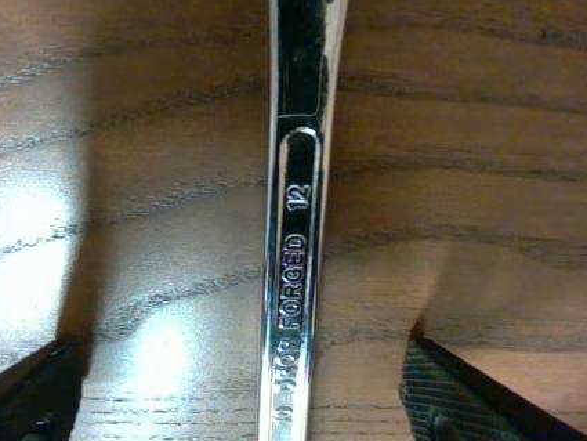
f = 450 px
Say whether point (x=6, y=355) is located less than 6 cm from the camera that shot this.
no
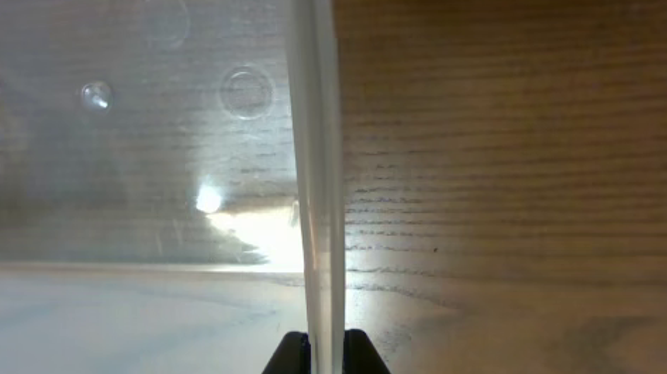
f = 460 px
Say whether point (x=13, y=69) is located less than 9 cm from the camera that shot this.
no
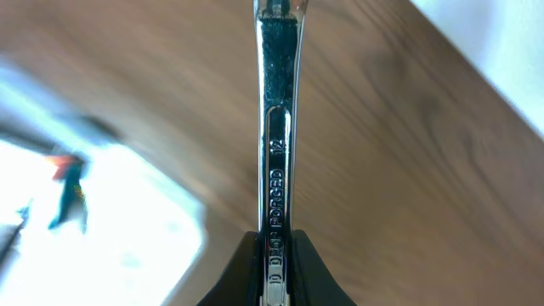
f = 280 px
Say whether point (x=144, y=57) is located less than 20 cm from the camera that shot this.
no
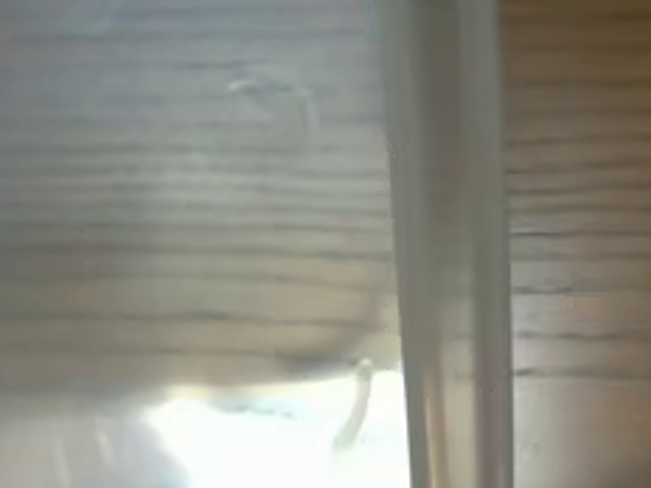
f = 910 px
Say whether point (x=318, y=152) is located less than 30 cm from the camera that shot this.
yes
